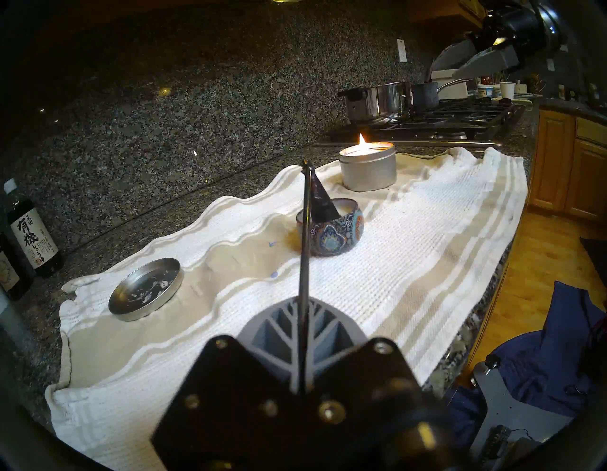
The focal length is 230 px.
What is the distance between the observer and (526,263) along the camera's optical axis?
1.192 m

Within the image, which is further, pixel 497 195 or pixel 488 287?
pixel 497 195

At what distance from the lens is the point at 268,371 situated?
0.220 ft

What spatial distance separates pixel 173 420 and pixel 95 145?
598 millimetres

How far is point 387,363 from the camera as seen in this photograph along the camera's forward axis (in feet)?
0.227

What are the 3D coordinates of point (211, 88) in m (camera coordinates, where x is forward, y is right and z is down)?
(0.537, -0.231, -0.373)

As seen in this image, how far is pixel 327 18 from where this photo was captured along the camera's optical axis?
0.684 metres

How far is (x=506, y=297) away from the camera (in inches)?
41.70

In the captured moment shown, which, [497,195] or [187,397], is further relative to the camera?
[497,195]

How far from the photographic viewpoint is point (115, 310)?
19.1 cm

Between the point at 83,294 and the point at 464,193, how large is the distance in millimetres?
473

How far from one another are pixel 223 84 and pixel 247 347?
0.669 m

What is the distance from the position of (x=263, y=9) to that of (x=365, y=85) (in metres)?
0.504

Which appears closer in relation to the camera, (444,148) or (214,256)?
(214,256)

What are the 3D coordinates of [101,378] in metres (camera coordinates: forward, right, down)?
(0.136, -0.151, 0.107)

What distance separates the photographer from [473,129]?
1.374 feet

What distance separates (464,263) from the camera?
0.523ft
